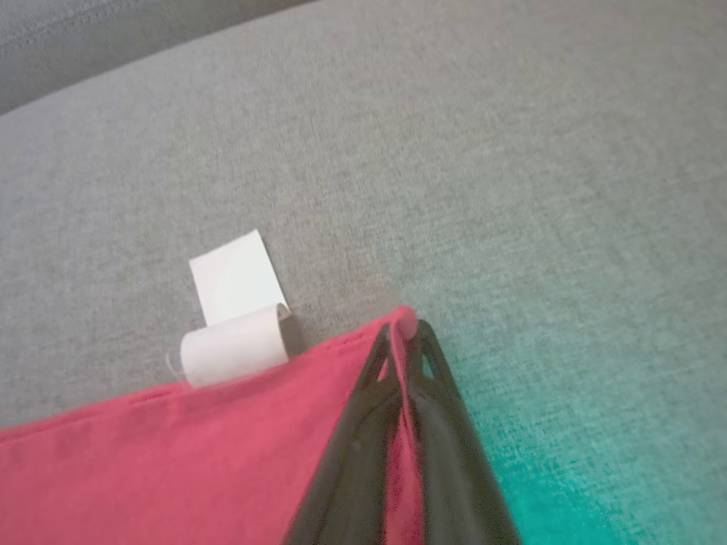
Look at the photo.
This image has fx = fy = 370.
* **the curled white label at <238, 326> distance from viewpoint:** 105 millimeters
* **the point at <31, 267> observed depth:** 145 millimeters
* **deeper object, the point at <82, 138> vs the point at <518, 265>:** the point at <82, 138>
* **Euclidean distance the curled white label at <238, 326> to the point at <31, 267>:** 98 millimeters
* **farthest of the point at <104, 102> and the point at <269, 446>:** the point at <104, 102>
